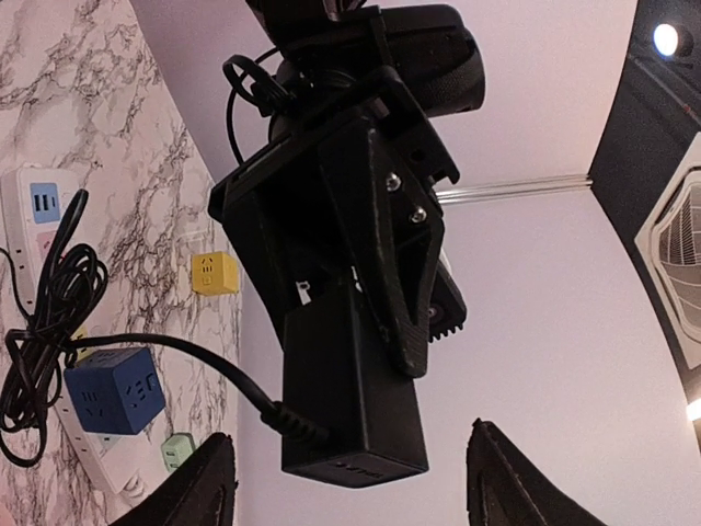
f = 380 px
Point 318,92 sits 16.9 cm from the camera.
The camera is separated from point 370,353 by 9.4 cm.
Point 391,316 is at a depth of 10.3 cm.
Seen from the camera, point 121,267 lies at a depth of 39.2 cm.
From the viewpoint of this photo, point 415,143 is 14.1 cm away.
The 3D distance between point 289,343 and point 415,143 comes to 8.9 cm.
